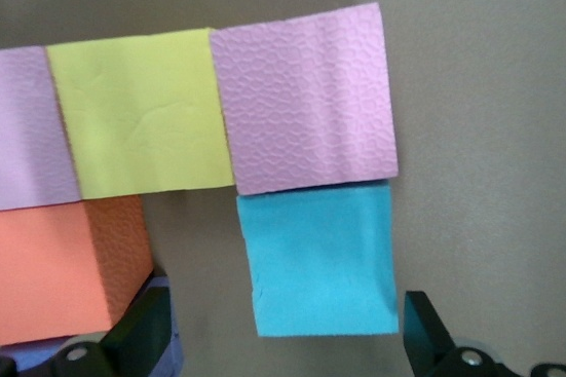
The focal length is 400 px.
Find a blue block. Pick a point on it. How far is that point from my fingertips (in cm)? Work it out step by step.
Where the fingertips would meet: pixel (288, 311), depth: about 16.4 cm
Blue block: pixel (322, 260), depth: about 15.0 cm
Ahead = object depth - fingertip depth = 15.0 - 16.4 = -1.4 cm
Right of the fingertips: about 1.4 cm
Down from the fingertips: about -2.5 cm
Straight-line distance = sqrt(ahead^2 + right^2 + down^2) = sqrt((-1.4)^2 + 1.4^2 + (-2.5)^2) = 3.2 cm
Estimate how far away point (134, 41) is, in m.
0.141
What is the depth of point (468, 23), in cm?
18.5
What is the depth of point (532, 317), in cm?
21.3
